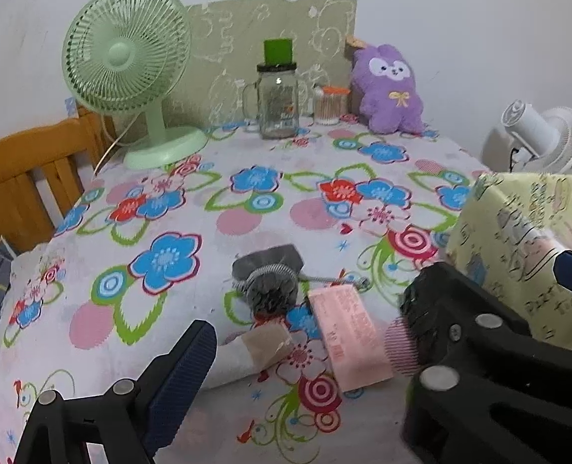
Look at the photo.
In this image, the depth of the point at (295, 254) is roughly 25 centimetres.
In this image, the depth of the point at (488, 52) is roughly 59 centimetres.
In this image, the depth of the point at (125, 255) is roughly 32 centimetres.
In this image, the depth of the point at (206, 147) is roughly 56 centimetres.
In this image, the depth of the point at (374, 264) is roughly 28 centimetres.
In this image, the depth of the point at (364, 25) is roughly 56 centimetres.
